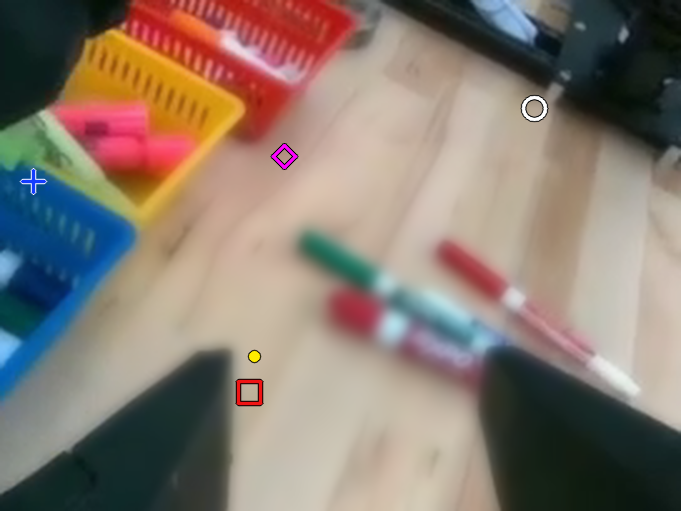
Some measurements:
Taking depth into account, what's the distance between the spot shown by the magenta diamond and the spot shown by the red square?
My estimate is 17.6 cm.
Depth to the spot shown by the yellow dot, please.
Depth: 38.5 cm.
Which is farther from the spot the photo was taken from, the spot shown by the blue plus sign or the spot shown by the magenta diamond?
The spot shown by the magenta diamond lies farther out.
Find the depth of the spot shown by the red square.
I'd estimate 37.0 cm.
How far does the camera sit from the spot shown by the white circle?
Its depth is about 65.0 cm.
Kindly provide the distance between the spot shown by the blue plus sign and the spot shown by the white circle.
It comes to 43.0 cm.
